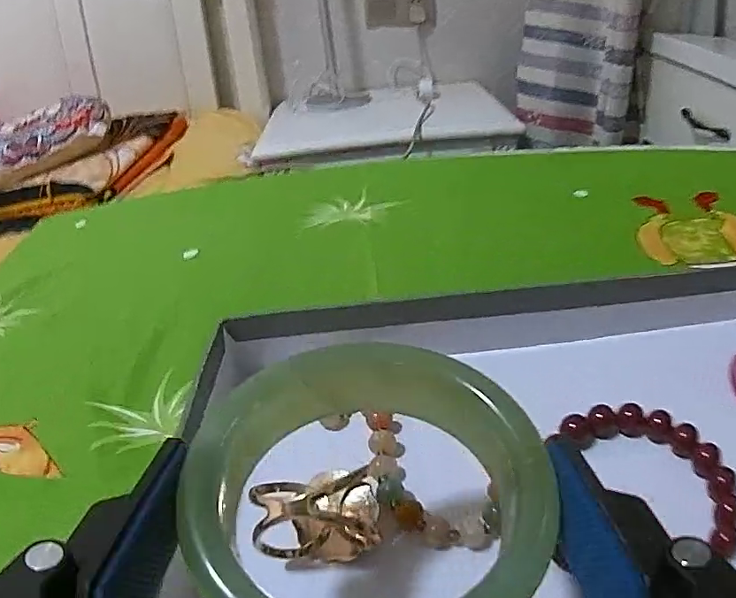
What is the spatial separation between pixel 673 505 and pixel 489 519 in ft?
0.219

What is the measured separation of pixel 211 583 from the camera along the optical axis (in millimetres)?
84

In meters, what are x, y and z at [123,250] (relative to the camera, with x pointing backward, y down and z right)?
(-0.367, -0.035, -0.177)

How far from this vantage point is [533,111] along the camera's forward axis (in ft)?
3.392

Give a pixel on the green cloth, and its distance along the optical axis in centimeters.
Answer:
(195, 255), 34.8 centimeters

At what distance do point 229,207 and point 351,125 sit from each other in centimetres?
73.5

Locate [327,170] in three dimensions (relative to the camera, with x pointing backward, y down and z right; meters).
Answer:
(-0.443, -0.106, -0.033)

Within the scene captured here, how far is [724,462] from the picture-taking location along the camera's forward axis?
168 millimetres

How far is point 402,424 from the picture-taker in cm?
20.8

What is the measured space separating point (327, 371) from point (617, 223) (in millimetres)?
275

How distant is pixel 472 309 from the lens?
227 mm

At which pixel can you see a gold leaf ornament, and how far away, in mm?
[327,511], 148 mm

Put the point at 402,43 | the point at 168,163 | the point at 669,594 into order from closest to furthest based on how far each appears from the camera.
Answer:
1. the point at 669,594
2. the point at 168,163
3. the point at 402,43

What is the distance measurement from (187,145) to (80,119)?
0.805ft

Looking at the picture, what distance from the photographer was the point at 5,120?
124.3cm

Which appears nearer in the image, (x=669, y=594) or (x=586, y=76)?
(x=669, y=594)

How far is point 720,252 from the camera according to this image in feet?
0.942

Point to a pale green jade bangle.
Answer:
(230, 573)

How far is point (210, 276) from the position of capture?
321mm

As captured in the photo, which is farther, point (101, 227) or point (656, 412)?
point (101, 227)
